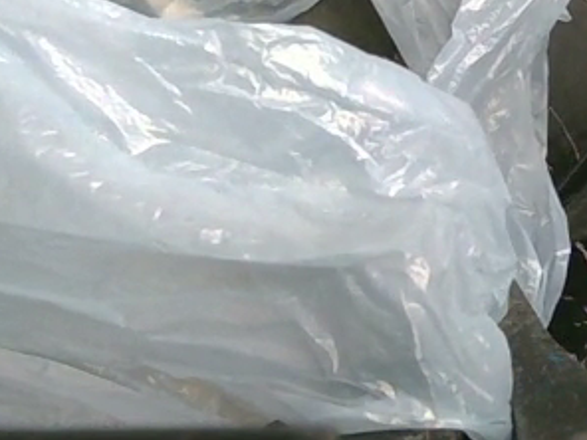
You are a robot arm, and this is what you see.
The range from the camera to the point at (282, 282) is 10.0cm.
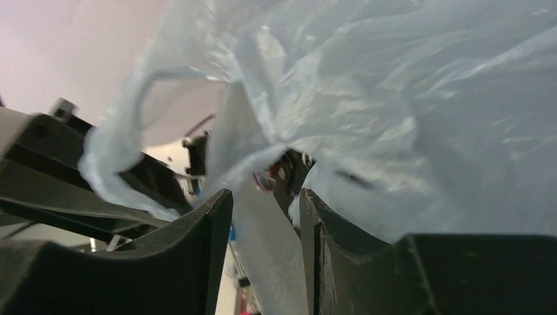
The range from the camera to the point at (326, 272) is 7.6cm.
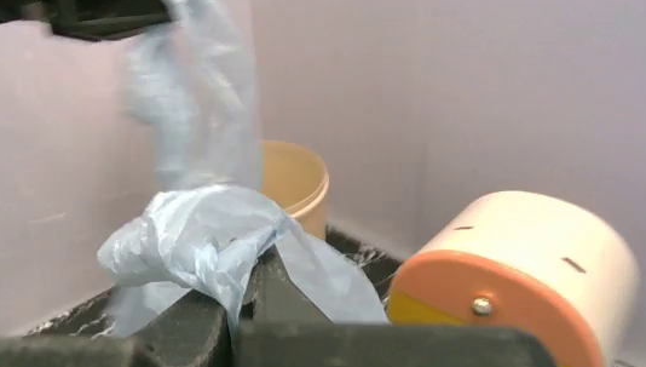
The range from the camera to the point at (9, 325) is 83.9cm.
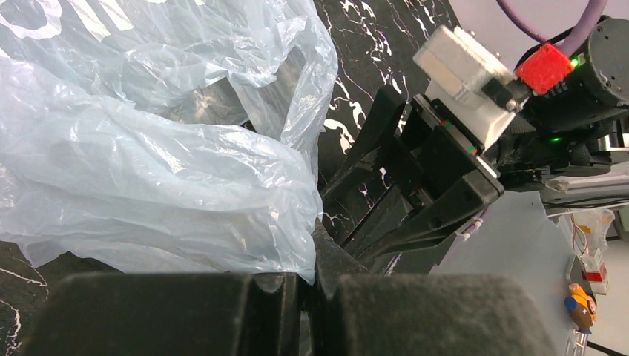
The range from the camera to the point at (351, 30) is 39.9cm.
